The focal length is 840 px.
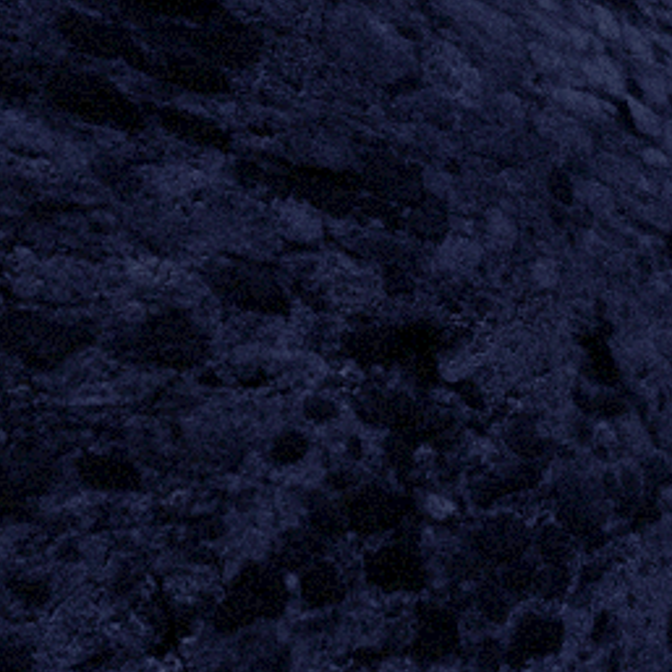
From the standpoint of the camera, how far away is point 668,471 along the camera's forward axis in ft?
10.3

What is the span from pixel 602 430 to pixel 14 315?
2.00 metres

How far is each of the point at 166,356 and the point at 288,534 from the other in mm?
515

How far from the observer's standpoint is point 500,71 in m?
3.17

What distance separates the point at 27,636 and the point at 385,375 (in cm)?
110

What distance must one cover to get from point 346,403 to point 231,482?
0.41 meters

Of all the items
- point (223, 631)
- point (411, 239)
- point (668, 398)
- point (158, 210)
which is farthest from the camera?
point (668, 398)

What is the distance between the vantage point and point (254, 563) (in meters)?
1.99

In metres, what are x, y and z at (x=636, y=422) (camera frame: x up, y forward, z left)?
(-0.33, 3.09, -1.16)

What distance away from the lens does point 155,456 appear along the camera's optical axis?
193cm

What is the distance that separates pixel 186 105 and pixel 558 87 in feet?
5.98

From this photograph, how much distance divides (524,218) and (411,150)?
550 millimetres

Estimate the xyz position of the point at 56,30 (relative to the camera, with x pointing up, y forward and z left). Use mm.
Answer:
(731, 2071, 646)

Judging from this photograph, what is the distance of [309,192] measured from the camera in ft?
7.90

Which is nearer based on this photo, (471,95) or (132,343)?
(132,343)

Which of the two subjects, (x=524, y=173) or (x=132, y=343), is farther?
(x=524, y=173)

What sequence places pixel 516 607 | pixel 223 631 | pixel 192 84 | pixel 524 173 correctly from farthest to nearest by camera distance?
1. pixel 524 173
2. pixel 516 607
3. pixel 192 84
4. pixel 223 631

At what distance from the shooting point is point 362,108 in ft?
8.64

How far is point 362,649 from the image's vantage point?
2098 mm

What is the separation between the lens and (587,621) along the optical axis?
2.62 metres

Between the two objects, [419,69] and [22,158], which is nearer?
[22,158]

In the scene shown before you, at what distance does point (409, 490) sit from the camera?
2.32m

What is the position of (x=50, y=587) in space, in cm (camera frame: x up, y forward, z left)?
(-48, 173, 53)
